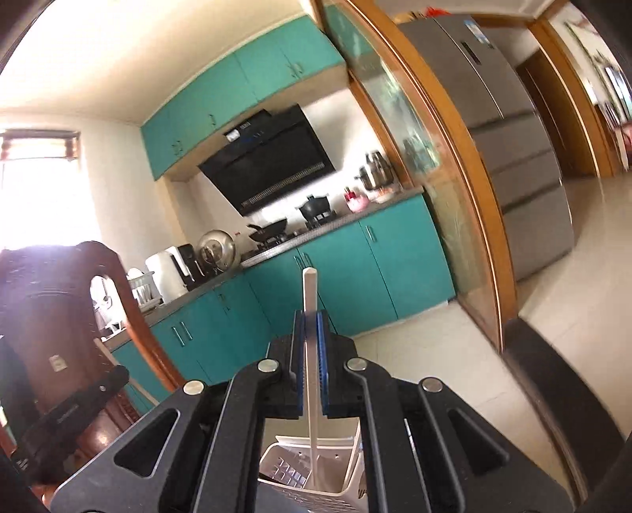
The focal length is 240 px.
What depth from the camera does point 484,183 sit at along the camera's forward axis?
83.0 centimetres

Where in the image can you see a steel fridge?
(513, 138)

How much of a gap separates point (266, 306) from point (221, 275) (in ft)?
1.402

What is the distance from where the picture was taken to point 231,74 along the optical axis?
139.9 centimetres

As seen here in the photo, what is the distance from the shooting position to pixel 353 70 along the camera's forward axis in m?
1.389

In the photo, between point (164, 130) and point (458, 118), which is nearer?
point (458, 118)

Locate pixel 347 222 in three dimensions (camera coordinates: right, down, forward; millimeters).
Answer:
(211, -207, 1448)

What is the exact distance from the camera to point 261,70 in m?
1.369

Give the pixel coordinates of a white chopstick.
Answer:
[310,296]

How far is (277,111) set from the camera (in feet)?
5.569

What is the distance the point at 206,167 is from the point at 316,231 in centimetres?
102.5

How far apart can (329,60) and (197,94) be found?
1.060 m

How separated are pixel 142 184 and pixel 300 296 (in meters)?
1.519

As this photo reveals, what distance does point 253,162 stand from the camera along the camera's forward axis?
5.704ft

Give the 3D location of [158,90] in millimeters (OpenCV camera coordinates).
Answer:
(-1281, -1383, 1352)

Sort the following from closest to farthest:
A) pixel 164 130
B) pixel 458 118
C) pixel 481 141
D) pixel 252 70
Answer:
pixel 458 118 < pixel 481 141 < pixel 252 70 < pixel 164 130

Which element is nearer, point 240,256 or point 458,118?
point 458,118

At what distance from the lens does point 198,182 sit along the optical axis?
2117 millimetres

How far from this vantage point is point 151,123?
1.575 m
